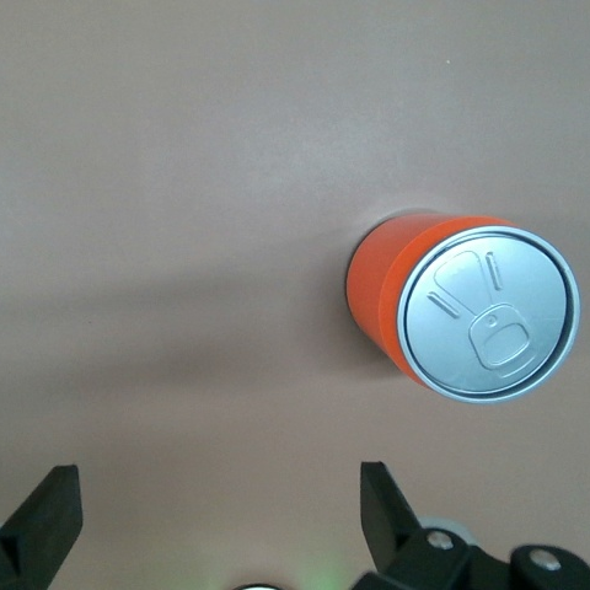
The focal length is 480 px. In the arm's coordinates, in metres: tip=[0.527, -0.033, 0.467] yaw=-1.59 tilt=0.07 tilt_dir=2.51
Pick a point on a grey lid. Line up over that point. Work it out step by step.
Grey lid: at (488, 314)
Where the gripper would land: (254, 281)
Gap right in the picture ≈ 0.216 m
Gap up in the picture ≈ -0.003 m
Picture right, in the arm's axes = (cos(yaw), sin(yaw)) = (cos(-1.59), sin(-1.59)) = (-0.019, -1.000)
Picture up, in the arm's axes = (-sin(yaw), cos(yaw)) = (1.000, -0.019)
Move = gap right * picture right + gap up * picture up = 0.216 * (-0.019, -1.000) + (-0.003) * (1.000, -0.019) = (-0.007, -0.216) m
Goal = tip + move = (0.527, -0.033) + (-0.007, -0.216) = (0.520, -0.249) m
Distance to move = sqrt((-0.007)^2 + (-0.216)^2) = 0.216 m
Lined up already (within 0.02 m)? 0.216 >= 0.02, so no
